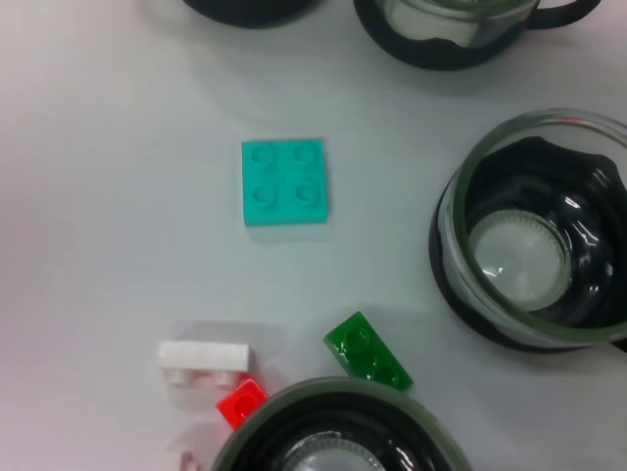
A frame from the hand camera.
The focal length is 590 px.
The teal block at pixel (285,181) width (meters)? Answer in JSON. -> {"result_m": 0.032}
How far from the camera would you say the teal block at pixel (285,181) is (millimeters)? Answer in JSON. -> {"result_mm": 228}
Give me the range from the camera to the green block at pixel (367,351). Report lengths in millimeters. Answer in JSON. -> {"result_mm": 210}
